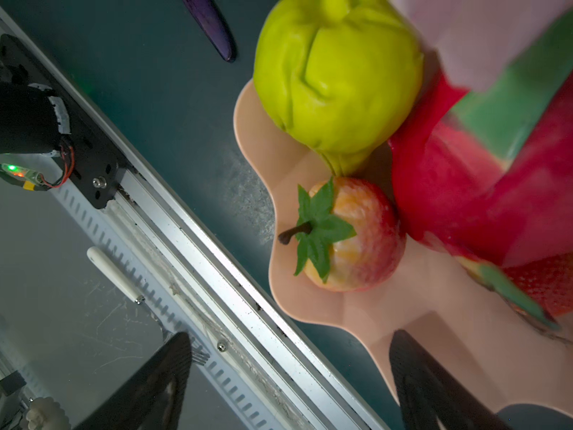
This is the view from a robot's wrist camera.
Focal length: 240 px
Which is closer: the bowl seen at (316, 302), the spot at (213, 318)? bowl seen at (316, 302)
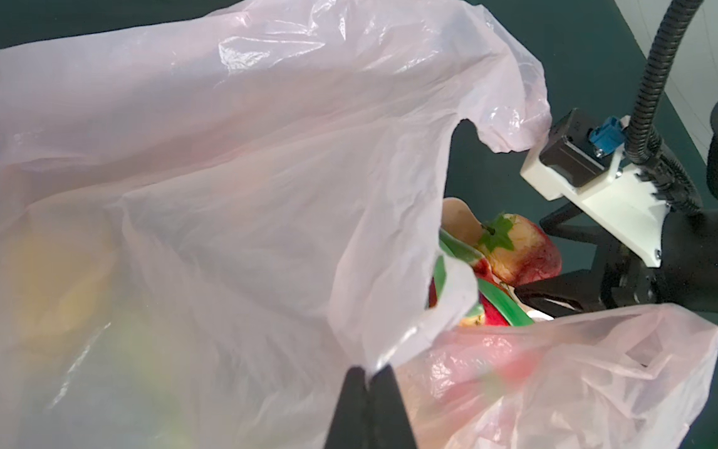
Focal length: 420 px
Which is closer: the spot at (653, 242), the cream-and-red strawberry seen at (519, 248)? spot at (653, 242)
